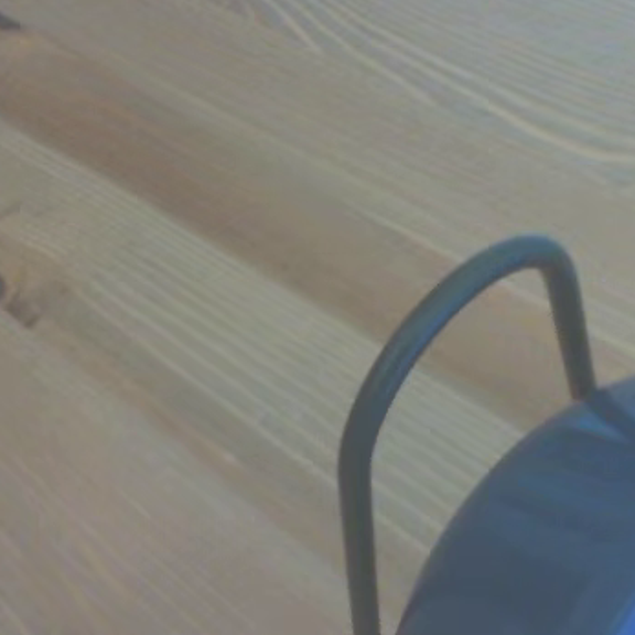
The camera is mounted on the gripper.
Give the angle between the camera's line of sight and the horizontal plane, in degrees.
51

